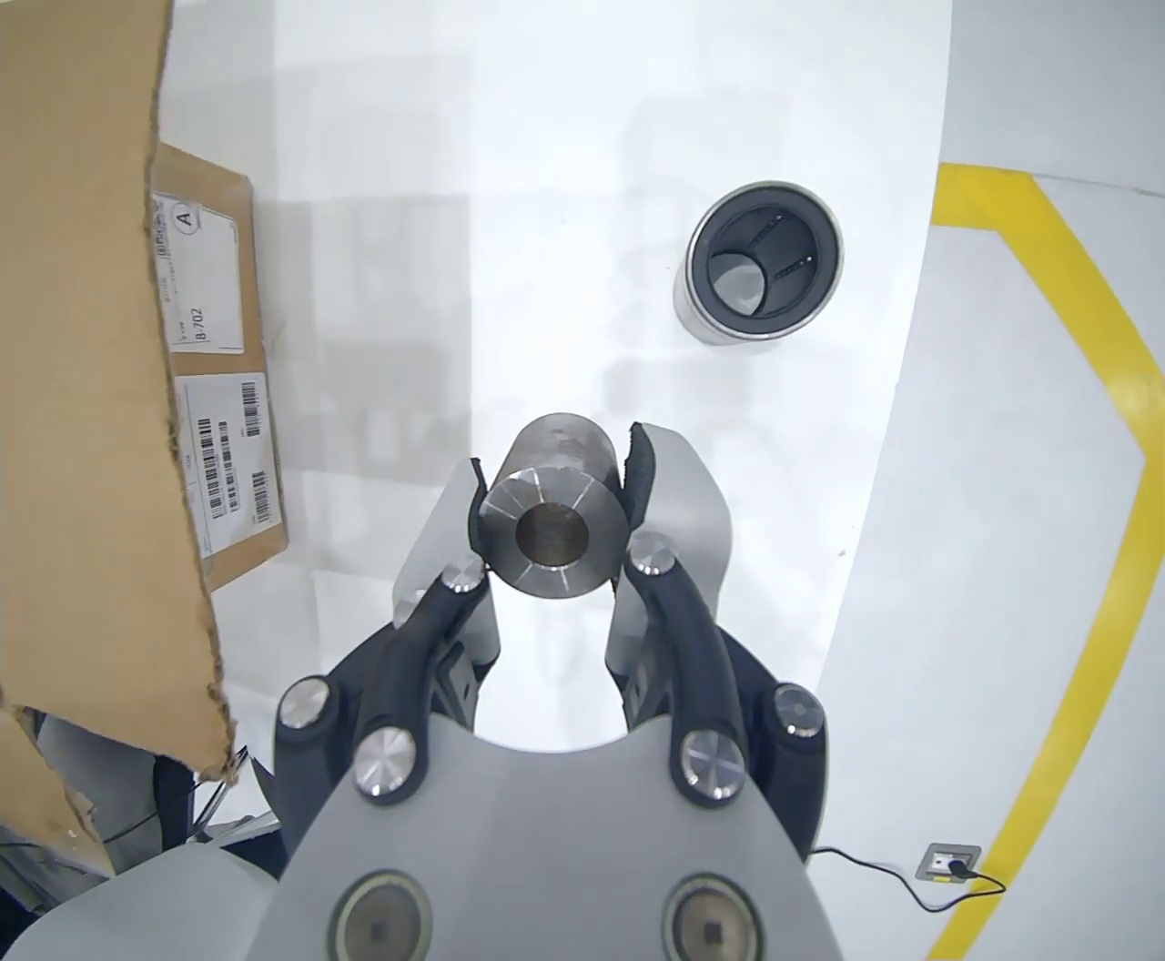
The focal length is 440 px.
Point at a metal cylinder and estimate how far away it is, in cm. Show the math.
Position in the image: (552, 511)
Edge pixels: (479, 513), (619, 499)
Size in the image = sqrt((619 - 479)**2 + (513 - 499)**2) = 141 px
Actual size ~ 3.3 cm
Distance from the camera = focal length * actual size / size in the image = 440 * 3.3 / 141 = 10.3 cm
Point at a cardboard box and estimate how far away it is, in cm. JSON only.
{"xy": [139, 485], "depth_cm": 10.8}
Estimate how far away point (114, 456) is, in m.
0.106
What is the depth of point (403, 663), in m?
0.072
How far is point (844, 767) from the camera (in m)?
0.874
